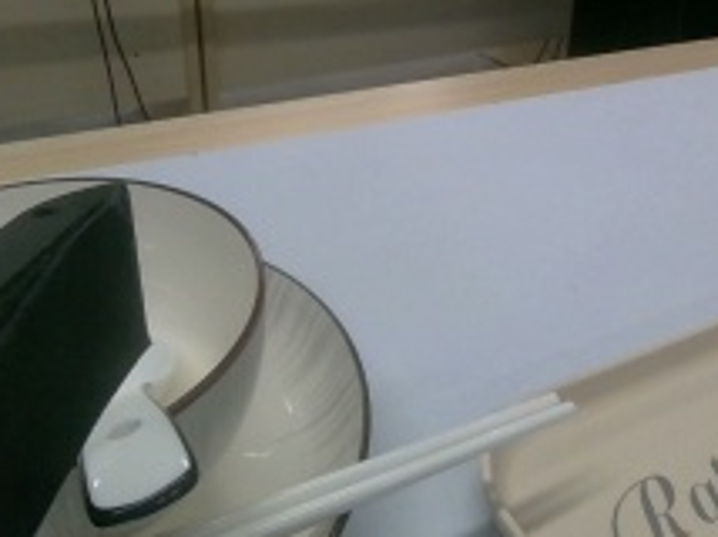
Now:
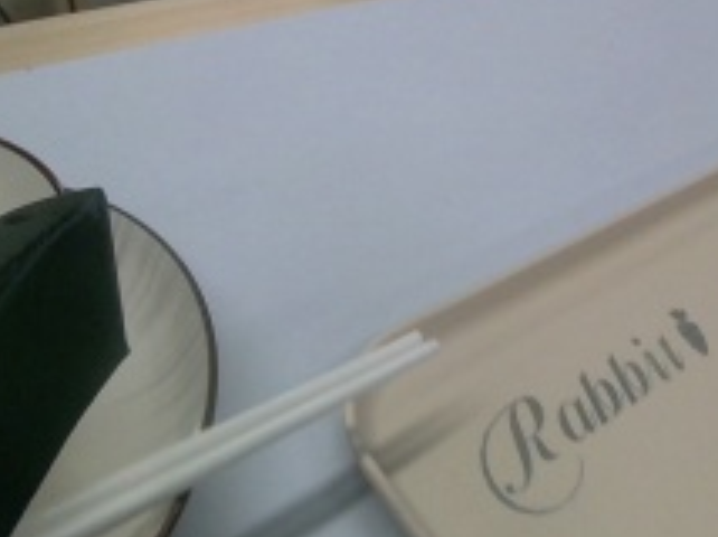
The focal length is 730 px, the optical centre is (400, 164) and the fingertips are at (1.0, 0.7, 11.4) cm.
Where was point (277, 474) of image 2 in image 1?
[423, 517]
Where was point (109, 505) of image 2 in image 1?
[270, 519]
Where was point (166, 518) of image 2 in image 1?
out of view
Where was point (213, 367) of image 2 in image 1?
[368, 408]
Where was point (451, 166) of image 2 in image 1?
[576, 254]
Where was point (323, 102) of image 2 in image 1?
[451, 192]
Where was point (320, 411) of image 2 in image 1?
[468, 453]
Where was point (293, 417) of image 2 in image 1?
[439, 459]
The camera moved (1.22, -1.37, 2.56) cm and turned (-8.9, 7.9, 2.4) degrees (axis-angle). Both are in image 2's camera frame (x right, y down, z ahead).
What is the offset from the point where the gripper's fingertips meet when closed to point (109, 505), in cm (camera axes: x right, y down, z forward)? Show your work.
Match in image 1: (270, 519)
Lens distortion: small
With the camera's turn undone = (270, 519) rotated by (8.9, -7.9, -2.4) degrees = (187, 403)
Disparity in y = 403 − 505 = -102 px
Pixels from centre = 403 − 164 = 239 px
Depth = (focal length × move down − pixels from centre × move ahead) / disparity = (730 × (-1.37) − 239 × 2.56) / (-102) = (-1000.1 − 611.84) / (-102) = -1611.94 / (-102) = 15.8 cm
Right of the camera = (x − centre x) × depth / focal length = (109 − 400) × 15.8 / 730 = -6.3 cm
Down from the camera = (y − centre y) × depth / focal length = (505 − 164) × 15.8 / 730 = 7.4 cm
From the fingertips = (right, down, depth) − fingertips = (-6.3, 7.4, 15.8) − (1.0, 0.7, 11.4) = (-7.3, 6.7, 4.4) cm
Between the fingers? no
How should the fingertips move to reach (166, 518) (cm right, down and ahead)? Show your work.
Match in image 1: out of view, so can't triangulate
Depth by eye ≈ 15.2 cm
Right of the camera = (x − centre x) × depth / focal length = (166 − 400) × 15.2 / 730 = -4.9 cm
Down from the camera = (y − centre y) × depth / focal length = (518 − 164) × 15.2 / 730 = 7.4 cm
From the fingertips = (right, down, depth) − fingertips = (-4.9, 7.4, 15.2) − (1.0, 0.7, 11.4) = (-5.9, 6.7, 3.8) cm
Between the fingers? no
